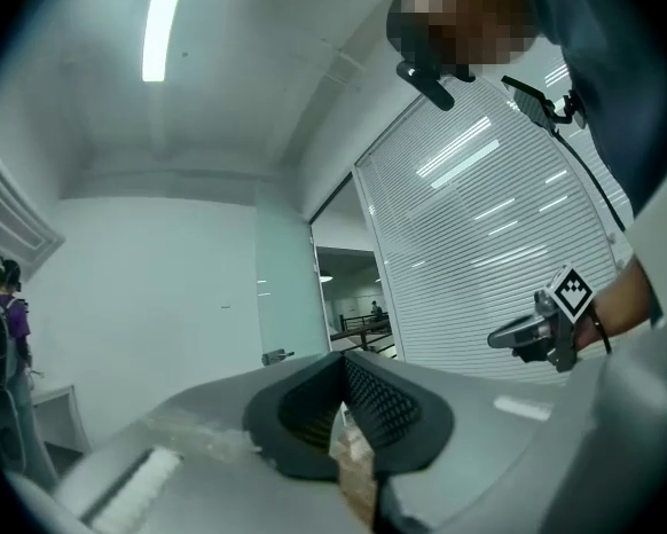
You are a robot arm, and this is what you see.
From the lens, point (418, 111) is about 0.8 m away.
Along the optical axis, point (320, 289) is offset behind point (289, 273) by 0.4 m.
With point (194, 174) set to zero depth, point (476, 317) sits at -0.9 m.
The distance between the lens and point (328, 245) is 2.4 m.
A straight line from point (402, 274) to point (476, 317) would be 0.5 m long.
